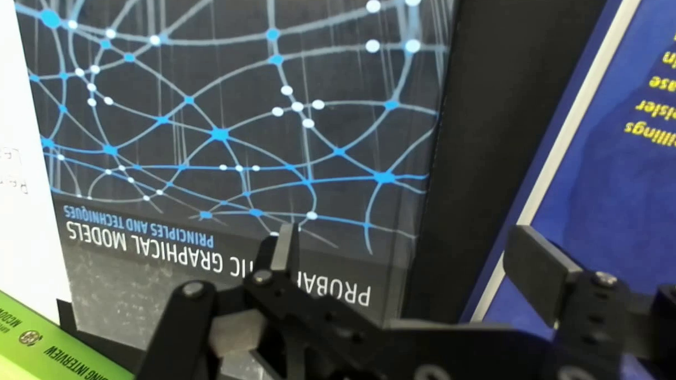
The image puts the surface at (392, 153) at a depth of 15.8 cm.
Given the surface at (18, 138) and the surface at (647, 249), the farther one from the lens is the surface at (18, 138).
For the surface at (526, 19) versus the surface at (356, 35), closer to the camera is the surface at (356, 35).
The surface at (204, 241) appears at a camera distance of 19.7 cm.
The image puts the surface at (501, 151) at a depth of 19.3 cm.
